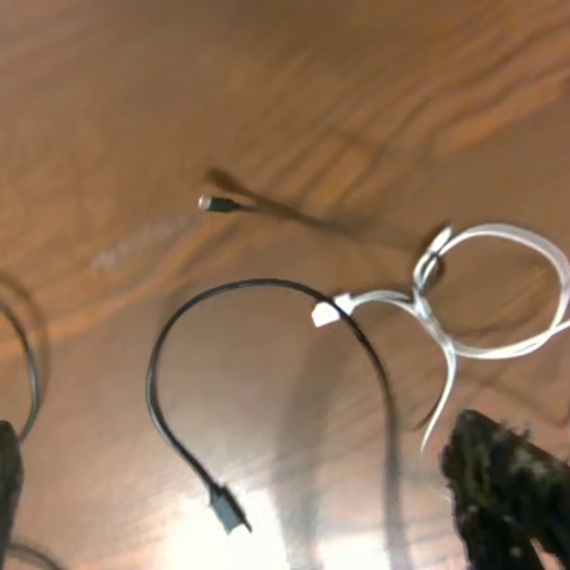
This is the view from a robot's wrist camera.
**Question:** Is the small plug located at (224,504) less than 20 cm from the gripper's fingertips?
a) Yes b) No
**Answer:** b

